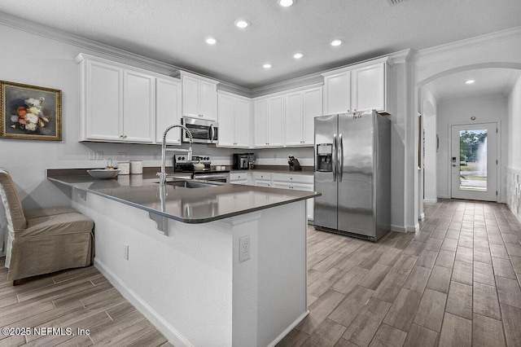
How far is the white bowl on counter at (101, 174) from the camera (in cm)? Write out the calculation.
Edge pixels: (86, 171), (119, 171)
Real size ≈ 36.4 cm
Size in the image = 119 - 86 = 33 px
Focal length ≈ 260 px
Depth = focal length · real size / size in the image = 260 · 36.4 / 33 = 286.8 cm
